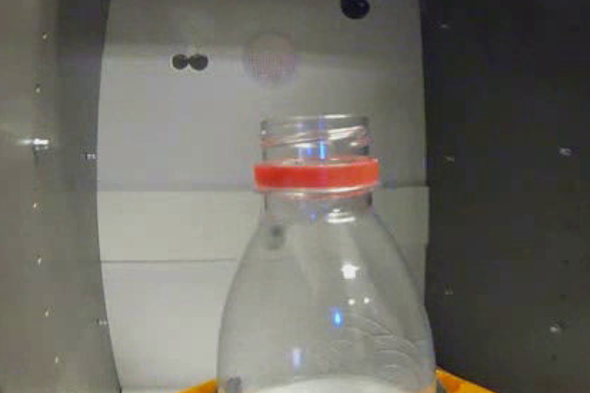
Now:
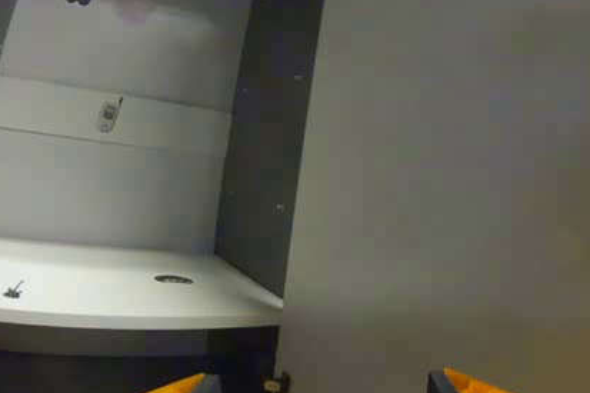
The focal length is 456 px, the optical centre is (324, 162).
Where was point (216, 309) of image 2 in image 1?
out of view
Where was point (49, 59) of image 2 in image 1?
[176, 151]
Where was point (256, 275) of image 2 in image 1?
out of view
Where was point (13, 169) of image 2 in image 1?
[152, 306]
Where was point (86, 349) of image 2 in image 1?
out of view
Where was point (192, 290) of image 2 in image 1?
out of view
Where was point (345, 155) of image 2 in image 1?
out of view
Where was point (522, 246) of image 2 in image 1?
out of view
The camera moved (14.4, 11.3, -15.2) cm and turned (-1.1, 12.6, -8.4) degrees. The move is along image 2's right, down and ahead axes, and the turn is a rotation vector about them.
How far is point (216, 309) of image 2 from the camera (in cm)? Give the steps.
Match in image 1: out of view, so can't triangulate
Depth by eye: about 42.5 cm
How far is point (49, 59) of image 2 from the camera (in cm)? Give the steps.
Match in image 1: (176, 151)
Lens distortion: too large to triangulate
Depth by eye: about 54.3 cm
